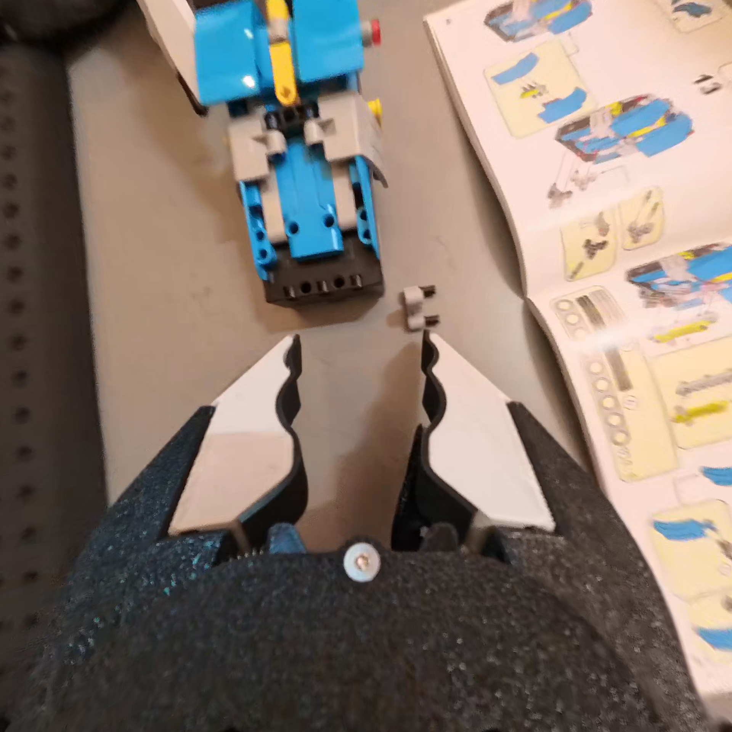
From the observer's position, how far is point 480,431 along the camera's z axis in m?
0.08

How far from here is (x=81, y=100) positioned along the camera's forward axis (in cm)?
22.0

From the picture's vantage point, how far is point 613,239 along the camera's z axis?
0.475ft

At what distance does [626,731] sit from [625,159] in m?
0.20

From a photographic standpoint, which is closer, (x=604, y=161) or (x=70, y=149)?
(x=604, y=161)

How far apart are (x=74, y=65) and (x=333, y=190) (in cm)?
26.6

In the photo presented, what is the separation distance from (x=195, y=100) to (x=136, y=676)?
0.19 meters

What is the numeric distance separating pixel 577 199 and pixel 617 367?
0.08 m

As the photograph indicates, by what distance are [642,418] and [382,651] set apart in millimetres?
153

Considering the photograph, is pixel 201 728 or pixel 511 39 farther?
pixel 511 39

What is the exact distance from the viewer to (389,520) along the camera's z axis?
15.8 centimetres

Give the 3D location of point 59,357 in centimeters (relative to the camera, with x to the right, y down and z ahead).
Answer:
(-18.0, -0.5, 18.1)

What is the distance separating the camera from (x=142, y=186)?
204mm

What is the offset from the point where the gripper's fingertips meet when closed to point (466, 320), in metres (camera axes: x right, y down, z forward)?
(0.054, -0.009, 0.011)

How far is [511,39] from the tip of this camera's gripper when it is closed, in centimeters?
18.6

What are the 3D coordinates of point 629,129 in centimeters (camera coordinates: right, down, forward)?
(12.4, -11.1, 14.4)

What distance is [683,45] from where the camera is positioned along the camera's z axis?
0.15m

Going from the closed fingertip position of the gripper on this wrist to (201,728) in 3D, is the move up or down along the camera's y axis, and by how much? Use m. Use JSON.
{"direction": "down", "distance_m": 0.058}

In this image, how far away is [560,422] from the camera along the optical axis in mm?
151

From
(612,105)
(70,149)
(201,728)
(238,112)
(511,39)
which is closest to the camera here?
(201,728)

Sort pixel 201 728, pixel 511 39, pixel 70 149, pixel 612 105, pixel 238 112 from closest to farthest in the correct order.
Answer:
1. pixel 201 728
2. pixel 238 112
3. pixel 612 105
4. pixel 511 39
5. pixel 70 149

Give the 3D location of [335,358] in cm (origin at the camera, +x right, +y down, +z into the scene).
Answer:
(-1.7, -0.4, 17.2)

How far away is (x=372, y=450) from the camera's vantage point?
0.16 meters

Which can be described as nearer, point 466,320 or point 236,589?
point 236,589

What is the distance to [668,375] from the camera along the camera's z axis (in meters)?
0.13

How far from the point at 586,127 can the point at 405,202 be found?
0.09m

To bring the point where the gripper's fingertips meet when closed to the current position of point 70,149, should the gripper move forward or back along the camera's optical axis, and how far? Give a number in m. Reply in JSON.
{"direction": "forward", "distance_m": 0.059}
